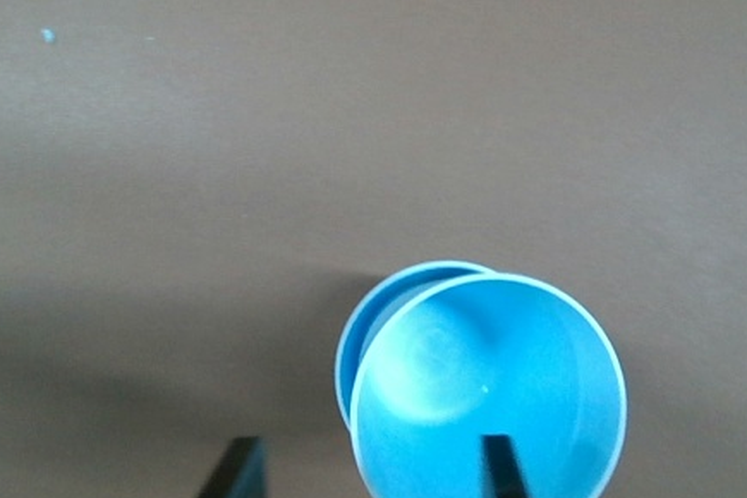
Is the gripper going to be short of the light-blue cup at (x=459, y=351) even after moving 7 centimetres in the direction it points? yes
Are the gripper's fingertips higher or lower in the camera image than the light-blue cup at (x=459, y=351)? lower
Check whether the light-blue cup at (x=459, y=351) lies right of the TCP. yes
